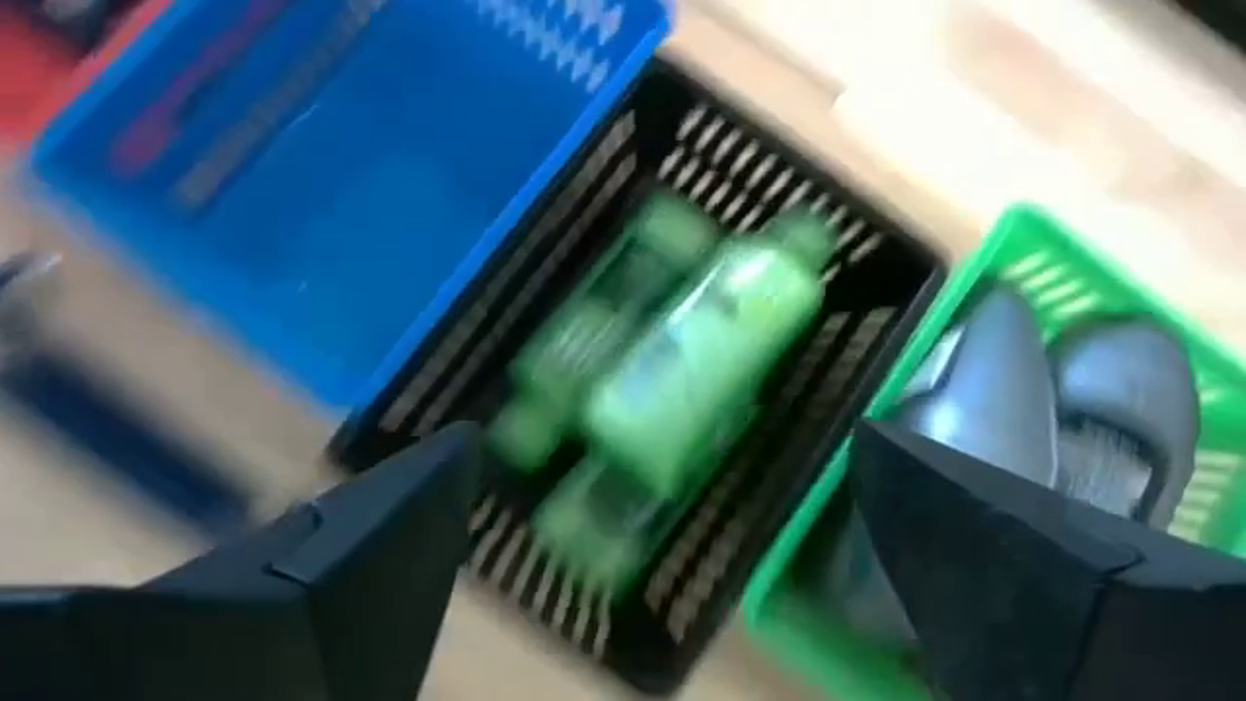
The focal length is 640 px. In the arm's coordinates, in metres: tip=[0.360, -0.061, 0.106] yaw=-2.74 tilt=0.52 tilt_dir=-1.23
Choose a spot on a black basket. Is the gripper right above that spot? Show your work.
Black basket: pixel (643, 448)
Going straight down, the gripper lands at: (646, 456)
Gap right in the image ≈ -0.001 m
Gap up in the image ≈ 0.003 m
Image right, in the arm's axes = (cos(yaw), sin(yaw)) = (cos(-2.74), sin(-2.74)) = (-0.920, -0.391)
Image up, in the arm's axes = (-sin(yaw), cos(yaw)) = (0.391, -0.920)
Move = gap right * image right + gap up * image up = -0.001 * (-0.920, -0.391) + 0.003 * (0.391, -0.920) = (0.002, -0.002) m
Target = tip + move = (0.360, -0.061) + (0.002, -0.002) = (0.362, -0.063) m
Length of the move = sqrt(0.002^2 + (-0.002)^2) = 0.003 m
Lined up (within 0.02 m)? 0.003 < 0.02, so yes
